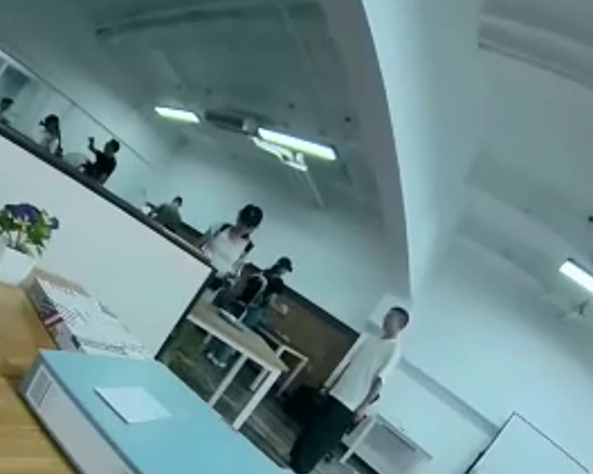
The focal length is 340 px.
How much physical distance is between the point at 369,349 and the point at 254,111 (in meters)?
3.976

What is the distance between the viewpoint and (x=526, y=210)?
3312mm

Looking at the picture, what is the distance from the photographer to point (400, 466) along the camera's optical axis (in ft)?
10.865

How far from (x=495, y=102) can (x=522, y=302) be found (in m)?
2.393

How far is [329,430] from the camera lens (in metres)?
2.270

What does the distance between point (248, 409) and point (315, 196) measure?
3988 mm

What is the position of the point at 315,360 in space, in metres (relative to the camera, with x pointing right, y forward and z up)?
(0.301, 4.458, -1.661)

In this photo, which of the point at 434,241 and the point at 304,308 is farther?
the point at 304,308

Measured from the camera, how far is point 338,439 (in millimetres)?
2288

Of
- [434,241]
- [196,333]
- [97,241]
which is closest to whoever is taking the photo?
[97,241]

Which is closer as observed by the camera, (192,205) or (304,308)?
(304,308)

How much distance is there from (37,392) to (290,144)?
14.814ft

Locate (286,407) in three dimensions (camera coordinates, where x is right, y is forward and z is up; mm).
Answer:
(-71, 3932, -2139)

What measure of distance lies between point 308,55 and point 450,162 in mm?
1760

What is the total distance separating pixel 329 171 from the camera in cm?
521.7

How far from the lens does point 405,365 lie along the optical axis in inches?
152.84

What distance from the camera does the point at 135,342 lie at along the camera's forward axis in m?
0.555

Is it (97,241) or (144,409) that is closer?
(144,409)

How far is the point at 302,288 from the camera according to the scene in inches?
196.43

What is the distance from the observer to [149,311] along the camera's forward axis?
1009 mm

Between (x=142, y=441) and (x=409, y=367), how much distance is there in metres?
4.148

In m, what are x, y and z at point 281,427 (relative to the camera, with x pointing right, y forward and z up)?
(-0.098, 3.227, -2.012)

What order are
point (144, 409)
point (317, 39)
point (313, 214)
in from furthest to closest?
point (313, 214) > point (317, 39) > point (144, 409)
